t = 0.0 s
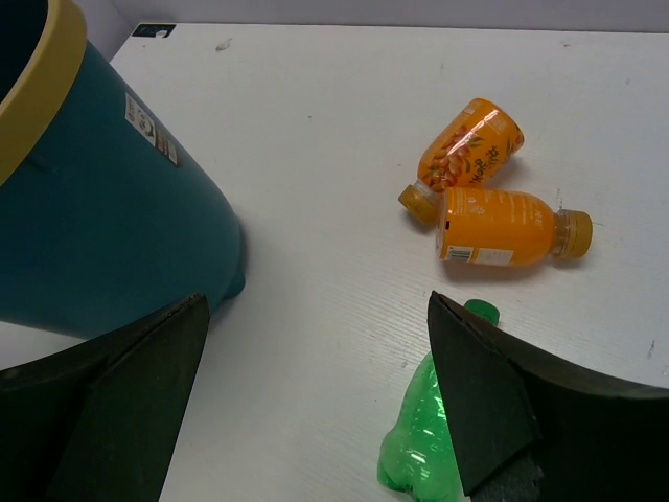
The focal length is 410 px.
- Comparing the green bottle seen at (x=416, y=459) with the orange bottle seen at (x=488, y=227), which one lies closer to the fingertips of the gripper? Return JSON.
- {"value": "green bottle"}
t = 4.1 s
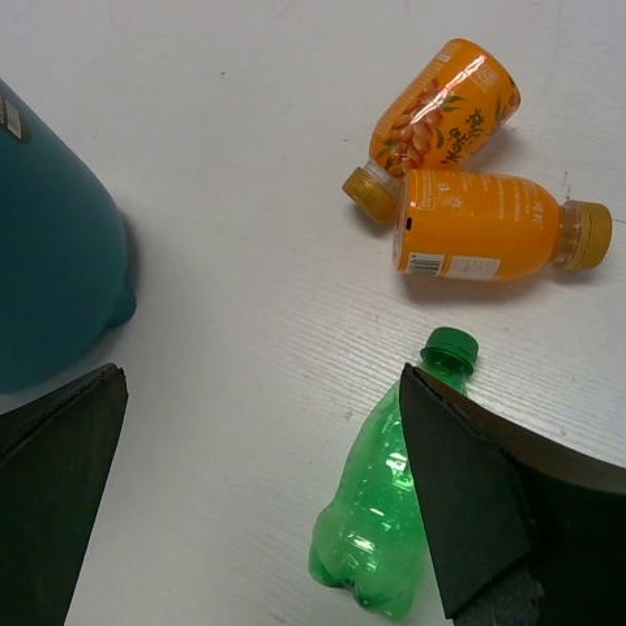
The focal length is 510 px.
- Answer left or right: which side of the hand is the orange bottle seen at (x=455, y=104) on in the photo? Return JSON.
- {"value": "right"}
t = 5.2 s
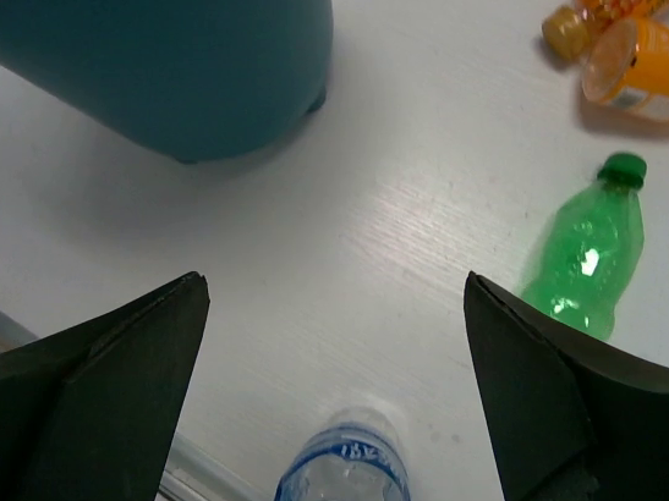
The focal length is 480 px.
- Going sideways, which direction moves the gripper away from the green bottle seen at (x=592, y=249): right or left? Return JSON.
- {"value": "left"}
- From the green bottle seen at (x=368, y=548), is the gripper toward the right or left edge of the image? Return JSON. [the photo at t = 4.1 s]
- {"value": "left"}
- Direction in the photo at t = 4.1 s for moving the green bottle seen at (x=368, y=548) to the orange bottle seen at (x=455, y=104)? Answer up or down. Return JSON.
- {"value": "up"}
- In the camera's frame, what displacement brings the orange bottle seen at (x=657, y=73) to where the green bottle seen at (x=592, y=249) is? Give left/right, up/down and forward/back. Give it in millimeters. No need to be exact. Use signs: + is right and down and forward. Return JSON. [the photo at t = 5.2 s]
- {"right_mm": -45, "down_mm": 121, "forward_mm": 0}
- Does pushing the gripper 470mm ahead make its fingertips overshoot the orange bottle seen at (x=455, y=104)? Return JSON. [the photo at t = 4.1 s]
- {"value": true}
